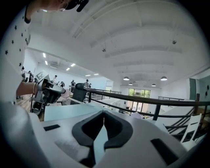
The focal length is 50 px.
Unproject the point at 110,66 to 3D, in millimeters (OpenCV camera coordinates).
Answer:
(575, -1851, 4643)

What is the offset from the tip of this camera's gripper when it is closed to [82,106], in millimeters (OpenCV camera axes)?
(-352, 281, 636)

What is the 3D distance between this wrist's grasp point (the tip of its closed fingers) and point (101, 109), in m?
0.74

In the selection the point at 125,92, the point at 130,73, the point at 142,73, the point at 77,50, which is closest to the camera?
the point at 77,50

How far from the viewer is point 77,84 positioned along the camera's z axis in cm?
121.8

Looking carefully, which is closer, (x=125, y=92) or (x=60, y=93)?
(x=60, y=93)

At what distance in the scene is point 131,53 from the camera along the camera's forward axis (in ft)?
9.35

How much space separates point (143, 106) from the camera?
5565 mm

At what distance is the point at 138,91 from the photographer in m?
5.84

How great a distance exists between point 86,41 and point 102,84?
439.9cm

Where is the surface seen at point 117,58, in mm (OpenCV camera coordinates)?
(1045, -2197, 3706)

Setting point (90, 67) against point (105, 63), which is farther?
point (105, 63)

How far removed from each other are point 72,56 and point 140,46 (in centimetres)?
370.5

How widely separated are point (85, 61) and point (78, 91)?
2.14 m

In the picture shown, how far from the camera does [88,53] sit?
2.61m

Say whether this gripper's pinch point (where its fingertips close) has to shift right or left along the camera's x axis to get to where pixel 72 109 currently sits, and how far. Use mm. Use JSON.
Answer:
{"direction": "left", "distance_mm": 421}

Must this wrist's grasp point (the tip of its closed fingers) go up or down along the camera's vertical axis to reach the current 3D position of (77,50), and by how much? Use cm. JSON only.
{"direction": "up", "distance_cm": 186.6}

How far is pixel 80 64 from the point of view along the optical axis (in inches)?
93.26

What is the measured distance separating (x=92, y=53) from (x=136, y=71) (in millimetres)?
4437

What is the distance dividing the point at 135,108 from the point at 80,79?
8512 mm

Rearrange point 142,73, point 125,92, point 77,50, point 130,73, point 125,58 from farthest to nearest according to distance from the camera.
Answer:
point 125,92
point 130,73
point 142,73
point 125,58
point 77,50

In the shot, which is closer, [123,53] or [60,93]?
[60,93]

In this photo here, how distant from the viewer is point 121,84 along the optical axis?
22.956ft

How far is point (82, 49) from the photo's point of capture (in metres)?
2.25

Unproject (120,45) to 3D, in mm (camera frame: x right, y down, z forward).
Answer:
(903, -2383, 2366)

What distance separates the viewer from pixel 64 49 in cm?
156.3

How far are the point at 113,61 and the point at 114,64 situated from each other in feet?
1.62
